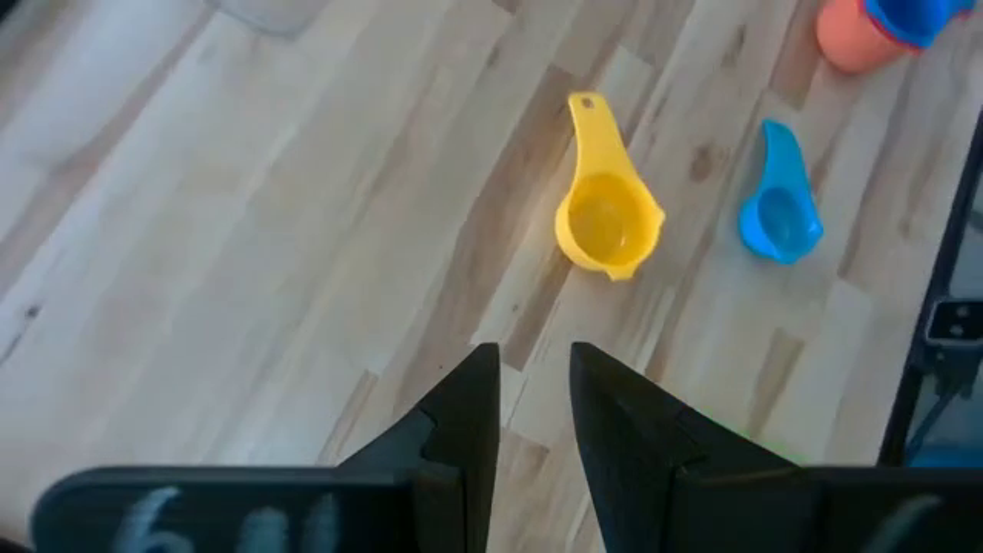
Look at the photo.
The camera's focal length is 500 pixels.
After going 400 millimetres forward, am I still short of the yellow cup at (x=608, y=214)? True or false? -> false
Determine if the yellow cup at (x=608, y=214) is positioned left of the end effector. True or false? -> false
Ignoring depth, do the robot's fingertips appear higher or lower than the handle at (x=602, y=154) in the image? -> The robot's fingertips are lower in the image.
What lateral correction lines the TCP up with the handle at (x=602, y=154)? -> I'd say 66 millimetres to the right.
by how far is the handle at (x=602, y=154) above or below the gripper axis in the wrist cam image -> 19 millimetres up in the tool frame.
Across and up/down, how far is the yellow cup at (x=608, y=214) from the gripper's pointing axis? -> Go 78 millimetres to the right and 28 millimetres down.
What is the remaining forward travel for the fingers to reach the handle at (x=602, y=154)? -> Roughly 269 millimetres.
